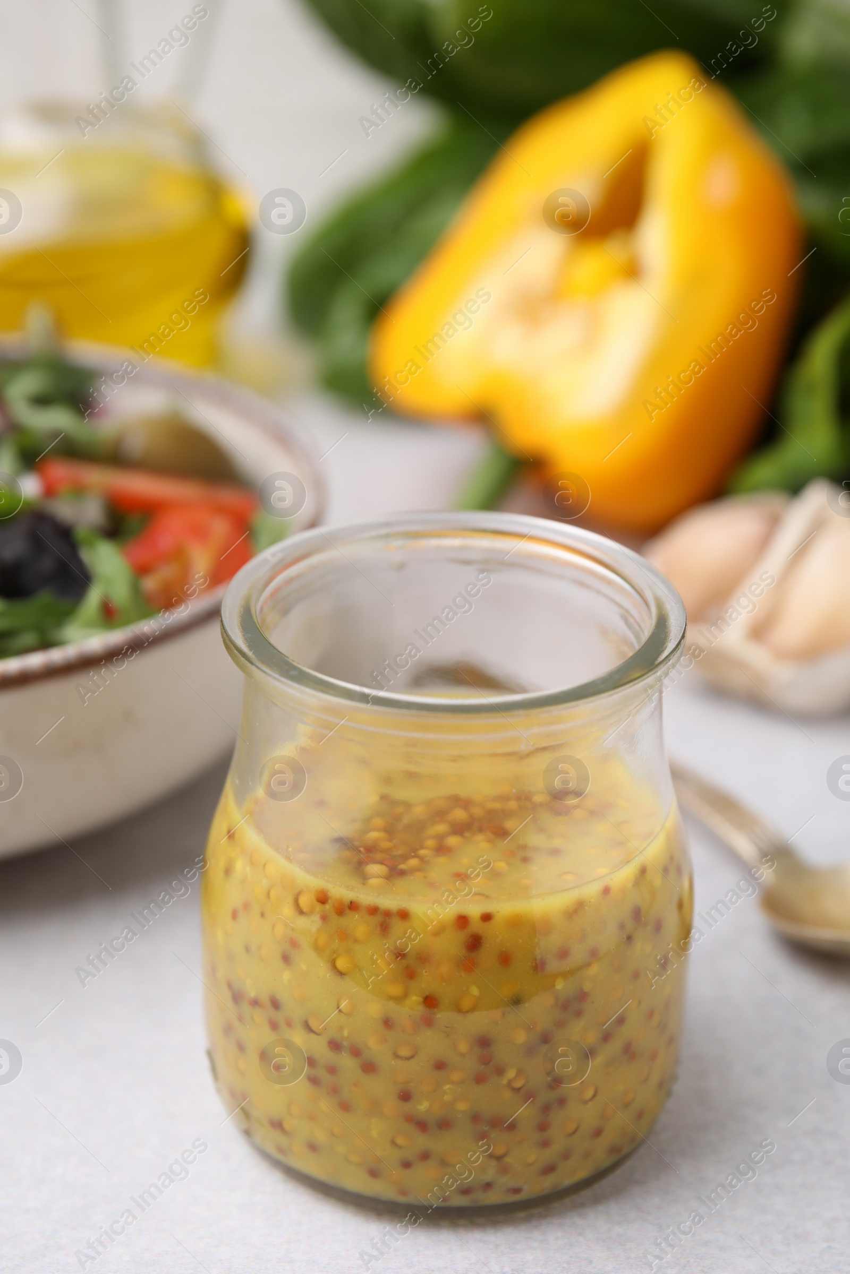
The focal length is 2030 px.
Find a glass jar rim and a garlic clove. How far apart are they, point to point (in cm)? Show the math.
Glass jar rim: at (451, 523), depth ≈ 29.3 cm
Garlic clove: at (715, 548), depth ≈ 38.9 cm
Difference across the image ≈ 5.2 cm
Depth difference = 38.9 − 29.3 = 9.6 cm
Distance = √(difference across the image² + depth difference²) = √(5.2² + 9.6²) = 10.9 cm
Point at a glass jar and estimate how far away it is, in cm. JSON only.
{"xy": [448, 859], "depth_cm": 26.6}
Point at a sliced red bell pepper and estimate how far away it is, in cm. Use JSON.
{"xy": [143, 487], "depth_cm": 37.3}
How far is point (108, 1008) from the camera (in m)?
0.314
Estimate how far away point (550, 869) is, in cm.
26.6
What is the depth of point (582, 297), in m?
0.425
